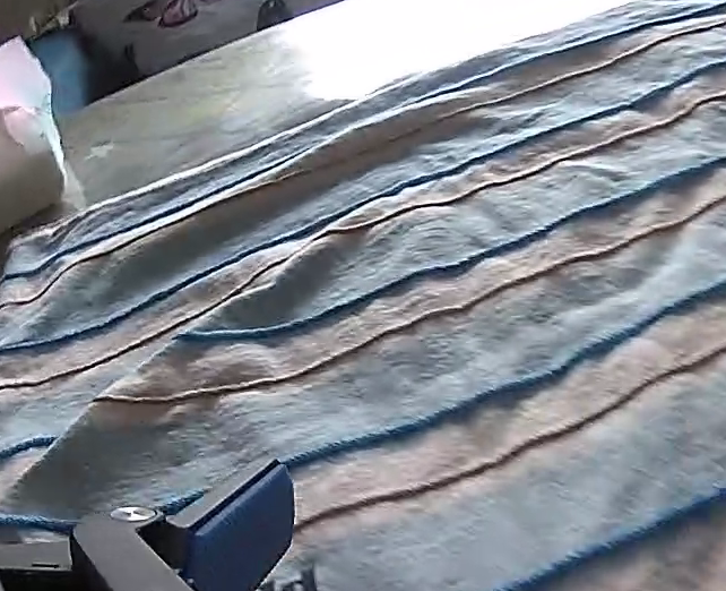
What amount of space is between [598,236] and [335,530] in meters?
0.129

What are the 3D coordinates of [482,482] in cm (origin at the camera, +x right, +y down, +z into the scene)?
(2.7, 4.4, 19.4)

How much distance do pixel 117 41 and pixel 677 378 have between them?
1.499 meters

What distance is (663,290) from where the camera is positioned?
0.742ft

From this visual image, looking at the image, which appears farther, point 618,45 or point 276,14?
point 276,14

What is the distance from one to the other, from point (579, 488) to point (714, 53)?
0.776ft

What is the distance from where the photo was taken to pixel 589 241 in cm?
25.9

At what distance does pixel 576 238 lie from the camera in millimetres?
263

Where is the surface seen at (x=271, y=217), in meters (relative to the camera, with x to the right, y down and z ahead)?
(-0.037, -0.031, 0.337)

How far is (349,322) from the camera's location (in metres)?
0.266

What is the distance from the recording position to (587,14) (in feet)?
1.398

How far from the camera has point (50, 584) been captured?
87 mm

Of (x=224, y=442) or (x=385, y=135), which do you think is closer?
(x=224, y=442)

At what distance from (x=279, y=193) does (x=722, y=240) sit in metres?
0.185

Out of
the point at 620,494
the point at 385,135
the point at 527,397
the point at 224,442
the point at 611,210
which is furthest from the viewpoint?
the point at 385,135

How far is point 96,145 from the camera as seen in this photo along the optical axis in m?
0.503

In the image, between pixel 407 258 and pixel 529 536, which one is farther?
pixel 407 258

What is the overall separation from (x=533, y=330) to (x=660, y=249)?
0.049 meters

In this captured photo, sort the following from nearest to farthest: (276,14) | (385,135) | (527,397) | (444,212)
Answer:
(527,397) → (444,212) → (385,135) → (276,14)

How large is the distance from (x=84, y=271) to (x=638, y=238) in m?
0.224

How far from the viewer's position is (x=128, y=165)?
0.453 metres

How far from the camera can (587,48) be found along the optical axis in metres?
0.377

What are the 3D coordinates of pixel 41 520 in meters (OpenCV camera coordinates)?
(-0.091, 0.062, 0.217)
